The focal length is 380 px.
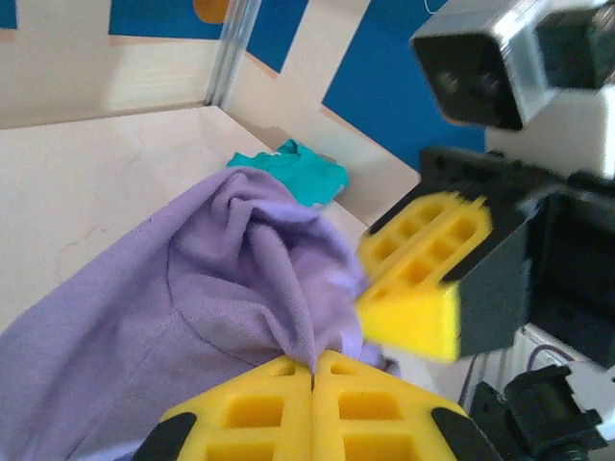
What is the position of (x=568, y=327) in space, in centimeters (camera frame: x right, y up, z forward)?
(10.1, -3.8, 14.4)

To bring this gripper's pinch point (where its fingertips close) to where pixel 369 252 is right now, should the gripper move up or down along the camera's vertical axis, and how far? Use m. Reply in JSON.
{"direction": "up", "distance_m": 0.026}

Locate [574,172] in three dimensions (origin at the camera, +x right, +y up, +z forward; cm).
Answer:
(10.3, 2.2, 14.4)

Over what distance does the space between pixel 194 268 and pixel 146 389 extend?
0.041 metres

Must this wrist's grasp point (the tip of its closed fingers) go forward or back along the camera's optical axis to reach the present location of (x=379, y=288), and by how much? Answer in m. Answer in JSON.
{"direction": "forward", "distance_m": 0.042}

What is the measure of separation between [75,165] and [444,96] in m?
0.540

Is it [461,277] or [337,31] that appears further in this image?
[337,31]

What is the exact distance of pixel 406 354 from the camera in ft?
1.742

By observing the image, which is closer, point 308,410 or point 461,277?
point 308,410

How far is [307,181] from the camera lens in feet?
2.190

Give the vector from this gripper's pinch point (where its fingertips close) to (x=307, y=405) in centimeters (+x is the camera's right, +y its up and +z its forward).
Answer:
(-0.2, 0.4, -2.8)

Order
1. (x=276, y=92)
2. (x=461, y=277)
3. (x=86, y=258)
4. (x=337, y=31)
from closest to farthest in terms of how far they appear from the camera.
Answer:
1. (x=461, y=277)
2. (x=86, y=258)
3. (x=337, y=31)
4. (x=276, y=92)

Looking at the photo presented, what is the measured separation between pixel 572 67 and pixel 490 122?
0.097 ft

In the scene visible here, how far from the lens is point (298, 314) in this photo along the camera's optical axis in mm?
97

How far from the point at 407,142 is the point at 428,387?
416 millimetres

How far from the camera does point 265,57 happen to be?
77.8 cm

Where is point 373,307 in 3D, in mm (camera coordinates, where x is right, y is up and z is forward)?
(23, -27, 132)

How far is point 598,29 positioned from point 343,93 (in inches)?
25.49

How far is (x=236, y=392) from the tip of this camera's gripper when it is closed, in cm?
2.7

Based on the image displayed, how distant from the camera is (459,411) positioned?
0.063m

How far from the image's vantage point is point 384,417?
72 millimetres

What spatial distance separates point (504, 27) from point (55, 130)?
63.4cm

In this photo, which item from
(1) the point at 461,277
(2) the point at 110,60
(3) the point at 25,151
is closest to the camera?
(1) the point at 461,277

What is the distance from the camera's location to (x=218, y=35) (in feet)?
2.500

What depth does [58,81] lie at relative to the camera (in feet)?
1.836

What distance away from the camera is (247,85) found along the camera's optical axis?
82.4cm

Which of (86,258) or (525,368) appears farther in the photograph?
(525,368)
